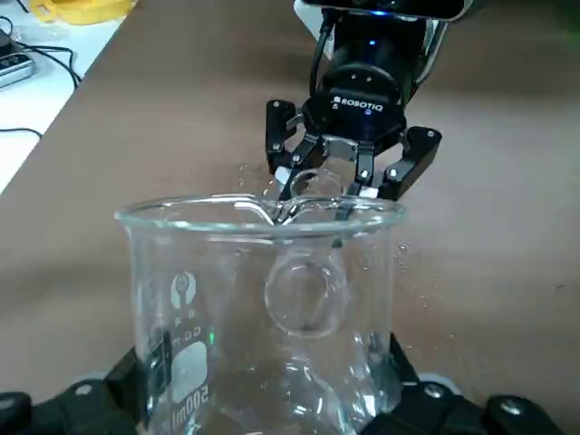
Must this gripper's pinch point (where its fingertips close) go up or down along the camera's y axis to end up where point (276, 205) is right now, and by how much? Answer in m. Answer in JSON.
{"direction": "up", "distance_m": 0.061}

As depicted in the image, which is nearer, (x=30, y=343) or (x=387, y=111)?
(x=387, y=111)

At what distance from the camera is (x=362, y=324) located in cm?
27.3

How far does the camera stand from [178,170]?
459 millimetres

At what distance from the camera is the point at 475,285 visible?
36.8 centimetres

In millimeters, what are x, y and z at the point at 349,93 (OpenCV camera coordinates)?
(43, -96, 261)

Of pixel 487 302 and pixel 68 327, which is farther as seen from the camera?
pixel 487 302

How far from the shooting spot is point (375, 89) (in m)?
0.257

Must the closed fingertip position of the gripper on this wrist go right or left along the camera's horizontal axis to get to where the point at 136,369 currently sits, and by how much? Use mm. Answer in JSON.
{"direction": "left", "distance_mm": 41}

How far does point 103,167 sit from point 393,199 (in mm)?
384

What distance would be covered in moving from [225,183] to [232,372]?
282 mm

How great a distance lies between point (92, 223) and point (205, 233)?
0.284 m

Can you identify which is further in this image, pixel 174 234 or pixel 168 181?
pixel 168 181

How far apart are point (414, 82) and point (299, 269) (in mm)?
180

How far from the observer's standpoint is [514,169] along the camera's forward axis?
0.480 meters

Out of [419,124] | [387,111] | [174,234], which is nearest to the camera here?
[174,234]

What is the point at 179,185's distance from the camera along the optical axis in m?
0.443

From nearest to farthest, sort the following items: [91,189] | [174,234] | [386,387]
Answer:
[386,387] < [174,234] < [91,189]

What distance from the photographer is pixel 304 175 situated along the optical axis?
0.285 meters

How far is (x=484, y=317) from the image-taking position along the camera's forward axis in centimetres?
34.7

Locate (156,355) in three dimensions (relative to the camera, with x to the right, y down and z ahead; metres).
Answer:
(-0.050, 0.049, 0.128)

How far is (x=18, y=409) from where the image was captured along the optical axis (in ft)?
0.293

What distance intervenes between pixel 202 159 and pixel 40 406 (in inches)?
15.86

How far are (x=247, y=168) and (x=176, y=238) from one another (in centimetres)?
28.1

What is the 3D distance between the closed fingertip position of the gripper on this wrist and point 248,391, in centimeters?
7.3

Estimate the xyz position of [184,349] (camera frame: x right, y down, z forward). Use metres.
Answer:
(-0.060, 0.072, 0.198)

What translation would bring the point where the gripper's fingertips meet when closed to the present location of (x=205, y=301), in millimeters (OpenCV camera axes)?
(-43, -3, 54)
